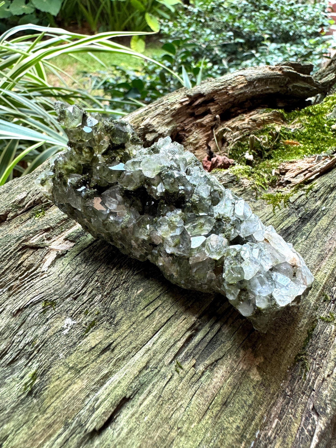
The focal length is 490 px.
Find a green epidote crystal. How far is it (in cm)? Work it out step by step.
Pixel: (171, 216)
Edges: (55, 108), (299, 301)
Size in pixels = √((299 - 55)² + (301 - 108)²) = 311 px
Real size ≈ 11.5 cm
Distance from the camera = focal length · real size / size in pixels = 490 · 11.5 / 311 = 18.1 cm
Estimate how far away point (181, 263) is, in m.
0.179
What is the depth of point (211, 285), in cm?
18.0
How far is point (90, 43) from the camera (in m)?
0.268
